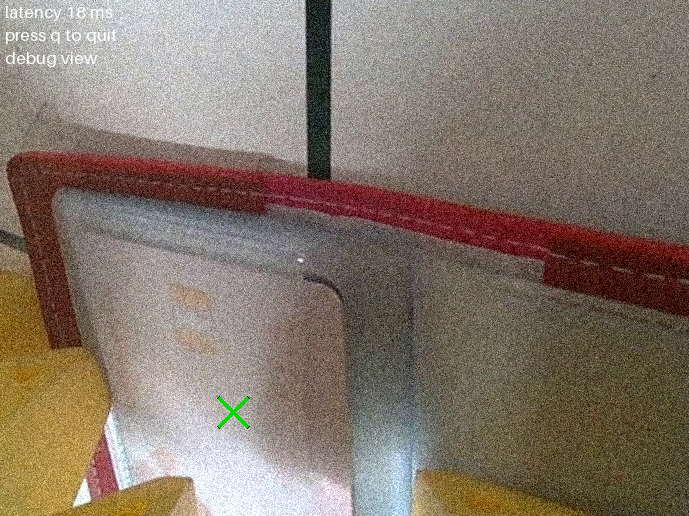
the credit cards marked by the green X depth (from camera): 104 millimeters.
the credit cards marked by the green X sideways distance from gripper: Left: 11 millimeters.
